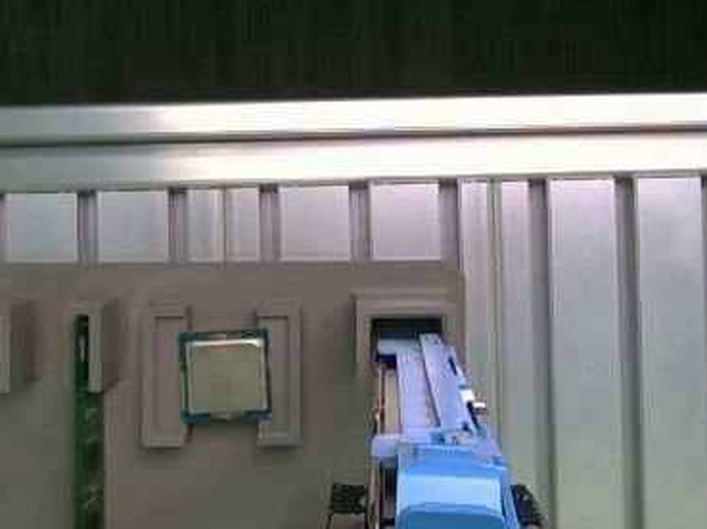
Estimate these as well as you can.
will need to grip the processor, how wide is it
A. 2 centimeters B. 4 centimeters
B
Depth-wise, which is further back, the memory stick or the bracket?
A. the bracket B. the memory stick
B
How distant is the processor seen at x=223, y=378 from the bracket seen at x=441, y=526?
A. 21 centimeters B. 95 centimeters C. 45 centimeters D. 199 centimeters
A
